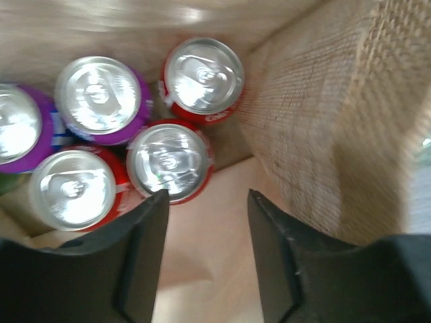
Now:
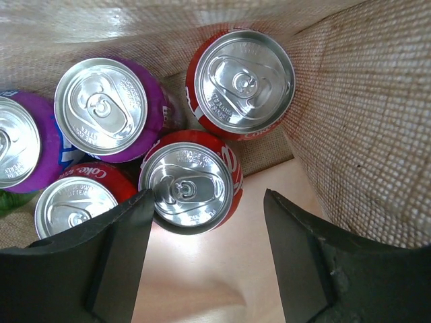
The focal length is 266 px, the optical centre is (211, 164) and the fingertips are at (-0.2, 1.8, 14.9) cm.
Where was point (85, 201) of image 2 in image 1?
[81, 172]
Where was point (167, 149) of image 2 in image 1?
[154, 129]
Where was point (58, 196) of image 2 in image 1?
[55, 168]
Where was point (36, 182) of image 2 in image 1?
[31, 160]
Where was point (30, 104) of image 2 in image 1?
[32, 93]
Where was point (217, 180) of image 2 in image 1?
[192, 154]
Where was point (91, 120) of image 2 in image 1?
[89, 106]
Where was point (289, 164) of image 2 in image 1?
[247, 162]
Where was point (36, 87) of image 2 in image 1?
[34, 82]
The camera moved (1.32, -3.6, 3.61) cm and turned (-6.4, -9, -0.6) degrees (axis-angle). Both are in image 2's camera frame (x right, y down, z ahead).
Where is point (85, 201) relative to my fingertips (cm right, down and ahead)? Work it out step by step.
In image 1: (81, 172)
Lens distortion: small
Corrected for the turn = (81, 172) rotated by (6.4, 9, 0.6) degrees = (129, 142)
Parallax in y = 142 - 201 = -59 px
Pixels from centre = 142 - 164 = -22 px
Depth = (focal length × move down - pixels from centre × move ahead) / parallax = (266 × (-3.6) - (-22) × 3.61) / (-59) = (-957.6 - (-79.42)) / (-59) = -878.18 / (-59) = 14.9 cm
Right of the camera = (x - centre x) × depth / focal length = (85 - 211) × 14.9 / 266 = -7.1 cm
Down from the camera = (y - centre y) × depth / focal length = (201 - 164) × 14.9 / 266 = 2.1 cm
Offset = (right, down, depth) - fingertips = (-7.1, 2.1, 14.9) - (-0.2, 1.8, 14.9) = (-6.9, 0.3, 0.0) cm
If I closed now, would that point be between the fingertips? no
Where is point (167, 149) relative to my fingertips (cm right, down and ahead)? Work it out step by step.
In image 1: (154, 129)
Lens distortion: small
Corrected for the turn = (154, 129) rotated by (6.4, 9, 0.6) degrees = (196, 99)
Parallax in y = 99 - 149 = -50 px
Pixels from centre = 99 - 164 = -65 px
Depth = (focal length × move down - pixels from centre × move ahead) / parallax = (266 × (-3.6) - (-65) × 3.61) / (-50) = (-957.6 - (-234.65)) / (-50) = -722.95 / (-50) = 14.5 cm
Right of the camera = (x - centre x) × depth / focal length = (167 - 211) × 14.5 / 266 = -2.4 cm
Down from the camera = (y - centre y) × depth / focal length = (149 - 164) × 14.5 / 266 = -0.8 cm
Offset = (right, down, depth) - fingertips = (-2.4, -0.8, 14.5) - (-0.2, 1.8, 14.9) = (-2.2, -2.6, -0.4) cm
If I closed now, would that point be between the fingertips? no
